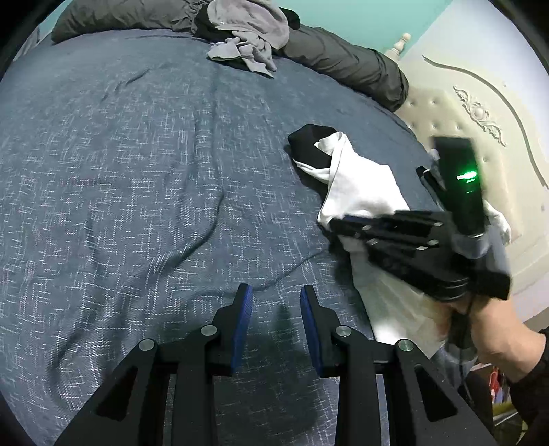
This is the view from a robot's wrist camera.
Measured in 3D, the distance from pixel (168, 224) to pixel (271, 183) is 0.118 meters.
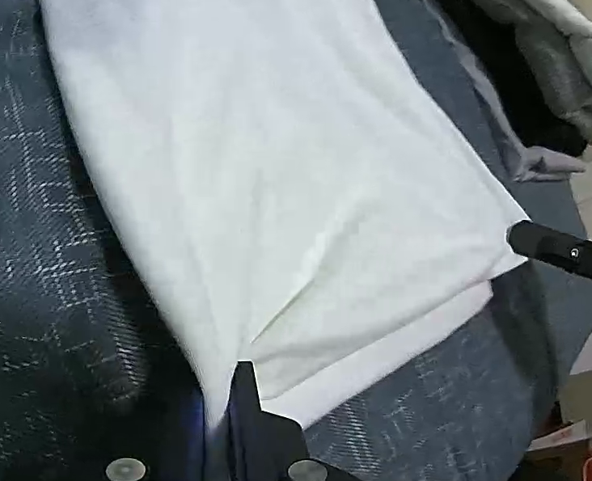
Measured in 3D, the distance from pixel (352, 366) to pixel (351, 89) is 0.128 meters.
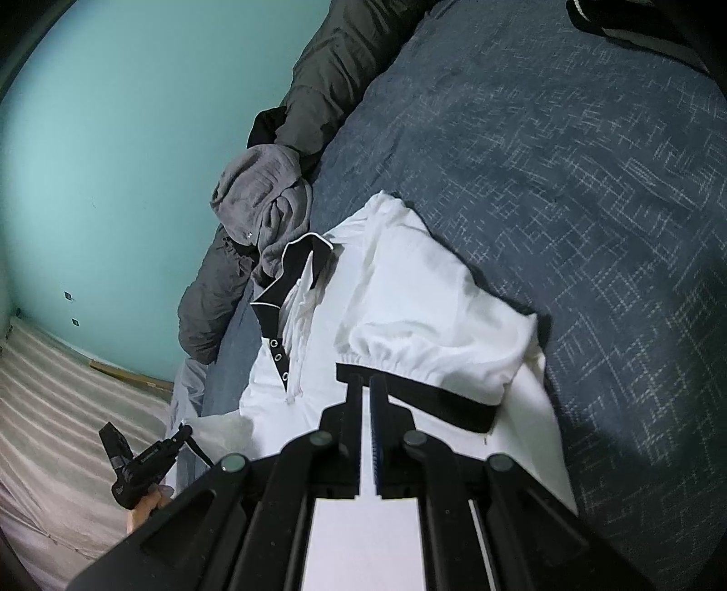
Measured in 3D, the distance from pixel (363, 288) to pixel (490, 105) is 0.212 meters.
